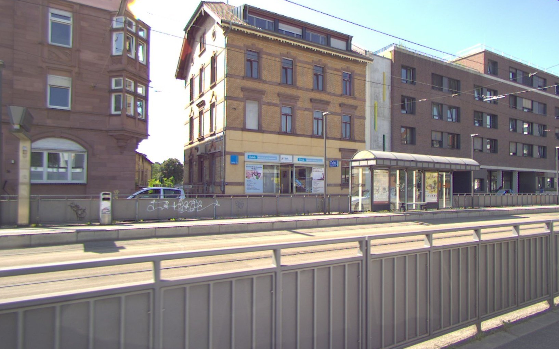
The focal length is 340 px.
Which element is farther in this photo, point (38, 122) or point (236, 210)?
point (38, 122)

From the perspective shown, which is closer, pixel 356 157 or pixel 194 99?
pixel 356 157

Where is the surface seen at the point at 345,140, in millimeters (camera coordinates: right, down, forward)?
(5779, -2848, 29357)

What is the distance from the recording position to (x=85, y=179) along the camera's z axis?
19802 millimetres

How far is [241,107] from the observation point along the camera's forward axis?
24.7m

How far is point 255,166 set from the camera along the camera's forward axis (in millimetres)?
24991

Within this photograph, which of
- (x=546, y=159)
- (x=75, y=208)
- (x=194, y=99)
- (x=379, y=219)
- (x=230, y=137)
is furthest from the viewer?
(x=546, y=159)

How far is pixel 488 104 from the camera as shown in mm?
40363

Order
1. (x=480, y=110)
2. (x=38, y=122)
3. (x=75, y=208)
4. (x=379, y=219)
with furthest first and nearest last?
(x=480, y=110) → (x=38, y=122) → (x=379, y=219) → (x=75, y=208)

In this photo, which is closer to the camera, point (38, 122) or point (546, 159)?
point (38, 122)

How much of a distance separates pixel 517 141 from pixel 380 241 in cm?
4487

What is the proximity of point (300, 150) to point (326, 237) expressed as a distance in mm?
17472

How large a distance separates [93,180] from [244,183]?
9477mm

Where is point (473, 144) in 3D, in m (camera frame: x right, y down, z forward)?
(22.80, -3.43, 39.11)

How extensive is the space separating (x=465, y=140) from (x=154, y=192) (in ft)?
120

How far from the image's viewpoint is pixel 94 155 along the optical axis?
19985mm

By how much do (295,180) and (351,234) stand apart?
754 inches

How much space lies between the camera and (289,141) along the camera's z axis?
87.5ft

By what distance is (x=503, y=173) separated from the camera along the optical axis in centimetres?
4886

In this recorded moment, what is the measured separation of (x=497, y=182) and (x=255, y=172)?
33687 millimetres

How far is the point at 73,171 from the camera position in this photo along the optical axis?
19.8m

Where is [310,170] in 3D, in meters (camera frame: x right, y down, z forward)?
(2.55, -0.36, 27.73)

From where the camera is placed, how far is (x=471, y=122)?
38971 millimetres
